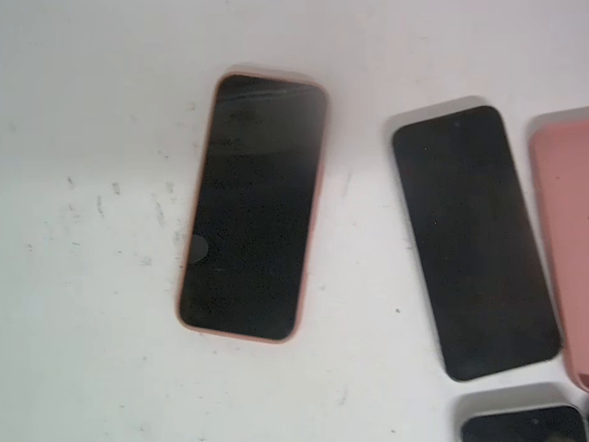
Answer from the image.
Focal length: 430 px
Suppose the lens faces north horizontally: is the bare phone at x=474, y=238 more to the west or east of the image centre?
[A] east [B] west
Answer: [A] east
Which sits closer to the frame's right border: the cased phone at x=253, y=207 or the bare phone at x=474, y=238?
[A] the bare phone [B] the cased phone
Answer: [A] the bare phone
